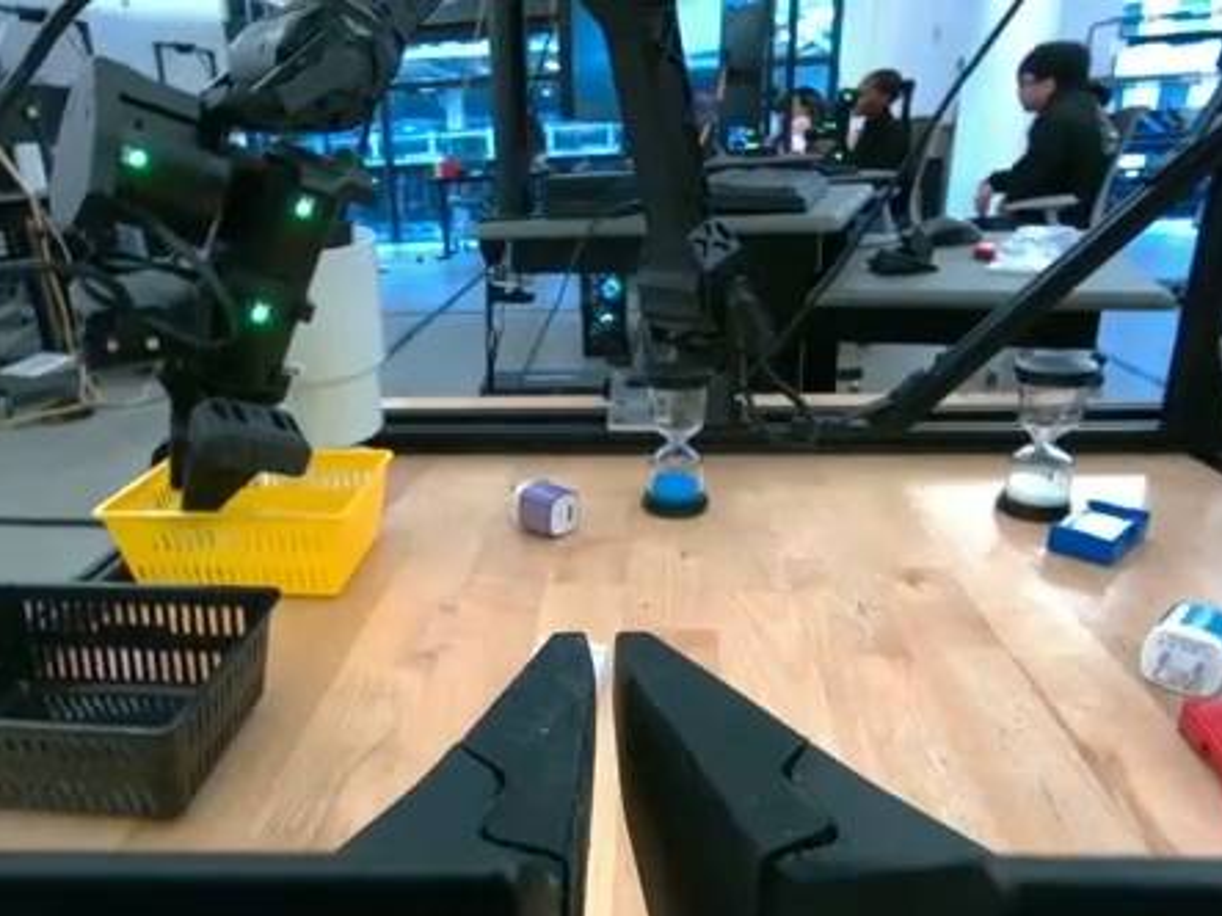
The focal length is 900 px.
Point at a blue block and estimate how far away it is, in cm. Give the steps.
Location: (1096, 536)
Edge pixels: (1056, 524), (1140, 540)
Size in pixels = √((1140 - 1056)² + (540 - 524)²) = 86 px
True size ≈ 5.1 cm
Distance from the camera = focal length × true size / size in pixels = 900 × 5.1 / 86 = 53.4 cm
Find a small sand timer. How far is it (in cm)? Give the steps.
Location: (1060, 376)
Edge pixels: (1039, 518), (1061, 354)
Size in pixels = √((1061 - 1039)² + (518 - 354)²) = 165 px
True size ≈ 10.4 cm
Distance from the camera = focal length × true size / size in pixels = 900 × 10.4 / 165 = 56.7 cm
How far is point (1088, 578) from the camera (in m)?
0.498
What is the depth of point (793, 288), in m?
1.018
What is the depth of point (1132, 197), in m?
0.611
